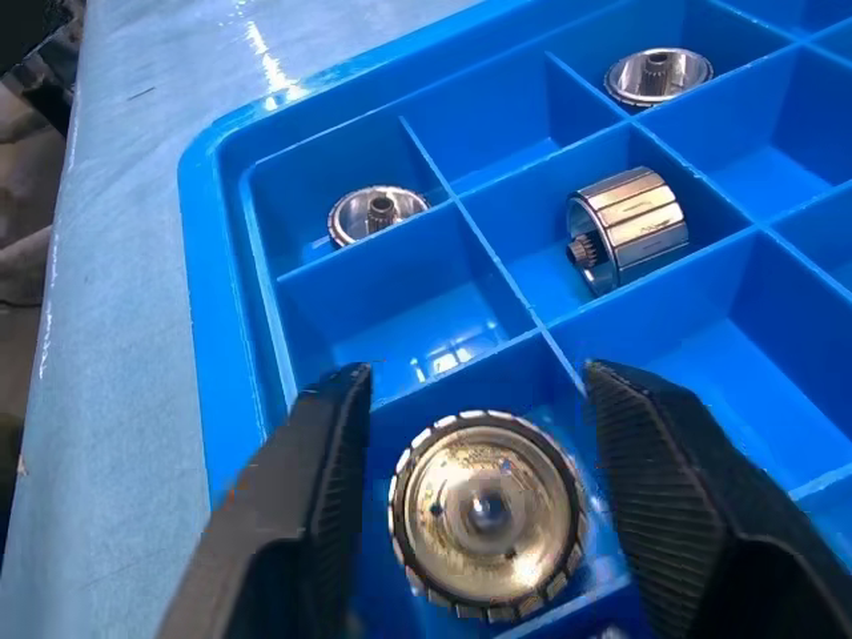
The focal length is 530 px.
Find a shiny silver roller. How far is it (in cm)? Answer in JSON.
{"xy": [486, 513], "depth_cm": 10.6}
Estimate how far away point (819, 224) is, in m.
0.128
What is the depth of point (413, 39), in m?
0.179
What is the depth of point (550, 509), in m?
0.105
